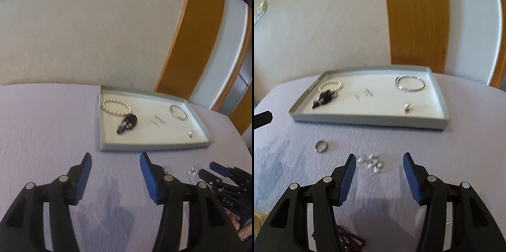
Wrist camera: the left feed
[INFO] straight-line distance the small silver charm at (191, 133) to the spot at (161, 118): 0.095 m
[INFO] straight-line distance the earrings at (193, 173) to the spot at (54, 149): 0.279 m
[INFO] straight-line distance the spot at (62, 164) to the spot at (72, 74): 0.284 m
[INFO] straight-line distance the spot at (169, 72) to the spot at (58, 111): 0.346 m
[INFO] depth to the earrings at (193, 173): 0.213 m
